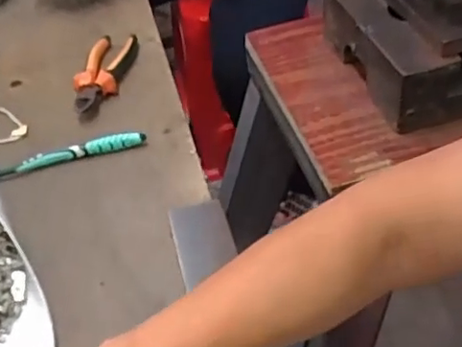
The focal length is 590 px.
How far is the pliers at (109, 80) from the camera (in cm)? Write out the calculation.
Opposite edges: (133, 33), (81, 116)
Physical size across the line of sight ≈ 11.7 cm
Size in pixels = √((133 - 81)² + (116 - 33)²) = 98 px
Distance from the camera = focal length · physical size / size in pixels = 590 · 11.7 / 98 = 70.4 cm
